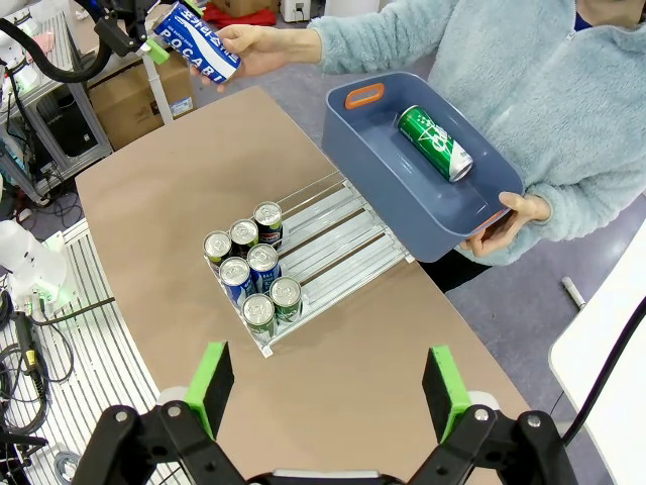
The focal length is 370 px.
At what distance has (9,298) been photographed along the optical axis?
755 mm

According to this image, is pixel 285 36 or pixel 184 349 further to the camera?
pixel 184 349

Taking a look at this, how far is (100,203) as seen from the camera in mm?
786

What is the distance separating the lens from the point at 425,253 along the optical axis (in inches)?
19.60

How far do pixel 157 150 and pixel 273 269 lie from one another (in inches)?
20.65

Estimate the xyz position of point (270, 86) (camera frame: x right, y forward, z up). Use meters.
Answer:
(-0.341, 2.205, 1.080)

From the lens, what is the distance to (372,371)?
2.193ft

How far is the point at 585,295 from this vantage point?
1.76 m

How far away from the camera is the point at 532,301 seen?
68.68 inches

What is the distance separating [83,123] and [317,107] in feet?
4.68

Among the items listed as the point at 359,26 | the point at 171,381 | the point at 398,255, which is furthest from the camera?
the point at 398,255

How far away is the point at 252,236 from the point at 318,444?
1.301 feet

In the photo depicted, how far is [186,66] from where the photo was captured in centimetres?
175.1

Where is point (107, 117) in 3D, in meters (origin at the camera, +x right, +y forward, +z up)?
(-1.177, 1.662, 0.733)

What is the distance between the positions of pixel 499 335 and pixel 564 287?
22.60 inches

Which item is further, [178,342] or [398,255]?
[398,255]

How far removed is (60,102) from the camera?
5.638 feet

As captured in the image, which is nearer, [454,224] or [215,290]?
[454,224]

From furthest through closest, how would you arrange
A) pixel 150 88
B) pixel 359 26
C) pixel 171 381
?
pixel 150 88, pixel 171 381, pixel 359 26

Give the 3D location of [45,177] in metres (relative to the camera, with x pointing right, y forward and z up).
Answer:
(-1.544, 1.590, 0.414)

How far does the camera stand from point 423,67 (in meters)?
2.43

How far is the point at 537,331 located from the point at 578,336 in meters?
1.10

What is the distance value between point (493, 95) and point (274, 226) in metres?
0.46
